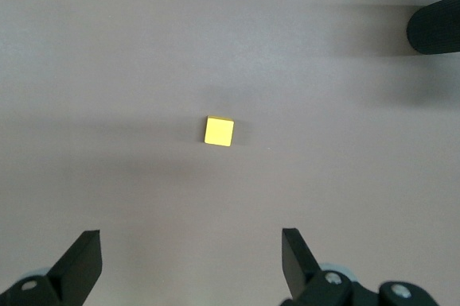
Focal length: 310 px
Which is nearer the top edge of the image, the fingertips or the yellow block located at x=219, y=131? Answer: The yellow block located at x=219, y=131.
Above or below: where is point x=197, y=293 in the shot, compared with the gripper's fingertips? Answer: Below.
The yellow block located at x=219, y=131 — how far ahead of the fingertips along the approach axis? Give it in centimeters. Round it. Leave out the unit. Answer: 43
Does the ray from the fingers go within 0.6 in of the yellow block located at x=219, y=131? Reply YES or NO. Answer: NO.
